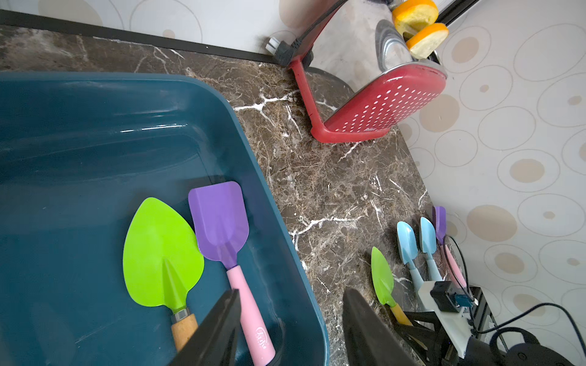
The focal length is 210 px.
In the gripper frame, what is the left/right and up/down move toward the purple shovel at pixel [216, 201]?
9.3 cm to the left, 4.9 cm down

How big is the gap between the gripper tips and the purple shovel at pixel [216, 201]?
about 19.1 cm

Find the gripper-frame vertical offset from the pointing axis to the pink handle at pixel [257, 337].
15.7 cm down

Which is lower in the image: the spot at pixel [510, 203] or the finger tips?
the finger tips

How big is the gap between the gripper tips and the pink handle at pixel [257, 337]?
about 17.5 cm

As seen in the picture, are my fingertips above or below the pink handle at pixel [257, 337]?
above

